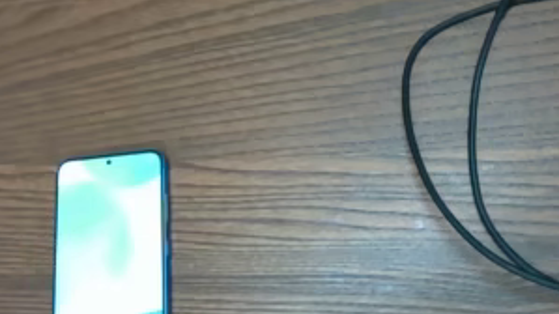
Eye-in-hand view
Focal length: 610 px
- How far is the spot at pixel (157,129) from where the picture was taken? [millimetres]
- I'd say 408 mm.
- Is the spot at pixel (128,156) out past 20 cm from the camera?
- yes
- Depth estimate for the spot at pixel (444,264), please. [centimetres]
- Approximately 35.2 cm.
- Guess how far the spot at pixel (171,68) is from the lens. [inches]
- Maybe 16.4 in.
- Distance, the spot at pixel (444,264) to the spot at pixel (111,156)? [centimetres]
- Somewhere around 22.1 cm.
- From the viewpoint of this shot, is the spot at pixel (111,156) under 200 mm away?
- no
